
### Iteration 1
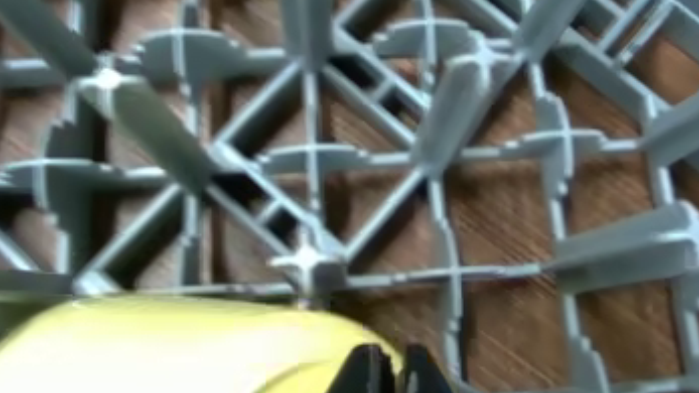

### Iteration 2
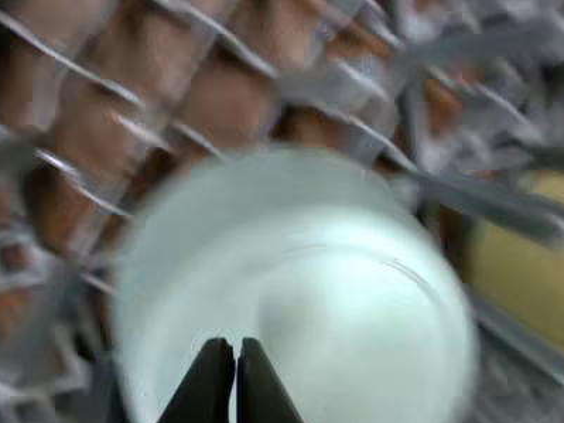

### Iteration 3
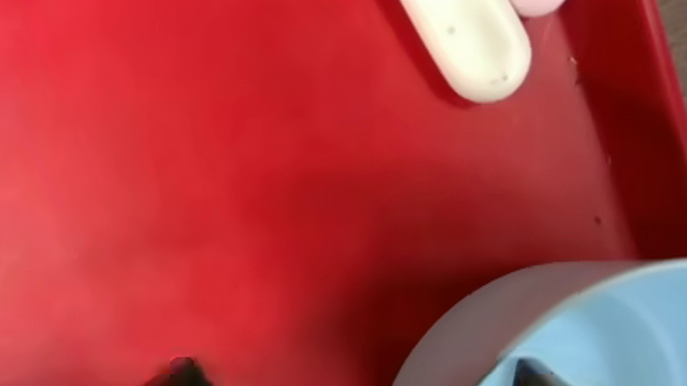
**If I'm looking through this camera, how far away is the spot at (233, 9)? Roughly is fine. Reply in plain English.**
It's 13 centimetres away.

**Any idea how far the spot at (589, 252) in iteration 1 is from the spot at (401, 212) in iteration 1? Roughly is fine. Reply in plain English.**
I get 6 centimetres.

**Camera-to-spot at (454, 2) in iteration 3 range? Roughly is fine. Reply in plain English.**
That's 13 centimetres.

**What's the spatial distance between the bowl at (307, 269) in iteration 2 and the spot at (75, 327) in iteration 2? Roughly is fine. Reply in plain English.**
They're about 12 centimetres apart.

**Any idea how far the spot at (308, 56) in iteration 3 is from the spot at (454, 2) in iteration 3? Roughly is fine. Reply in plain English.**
Looks like 4 centimetres.

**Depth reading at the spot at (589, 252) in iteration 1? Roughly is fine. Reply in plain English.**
Estimated at 18 centimetres.

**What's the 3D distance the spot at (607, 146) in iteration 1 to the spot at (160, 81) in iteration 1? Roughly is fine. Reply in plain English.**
roughly 14 centimetres

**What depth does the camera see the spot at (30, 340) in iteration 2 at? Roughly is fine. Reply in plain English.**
The spot at (30, 340) in iteration 2 sits about 13 centimetres away.

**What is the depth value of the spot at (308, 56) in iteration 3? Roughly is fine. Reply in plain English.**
Maybe 13 centimetres.

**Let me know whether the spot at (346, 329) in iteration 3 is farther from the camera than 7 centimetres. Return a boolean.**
True

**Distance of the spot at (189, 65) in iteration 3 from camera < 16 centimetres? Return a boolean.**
True

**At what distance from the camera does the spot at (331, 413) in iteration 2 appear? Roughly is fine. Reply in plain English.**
Its depth is about 12 centimetres.

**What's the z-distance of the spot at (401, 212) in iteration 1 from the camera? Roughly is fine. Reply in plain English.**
Roughly 21 centimetres.

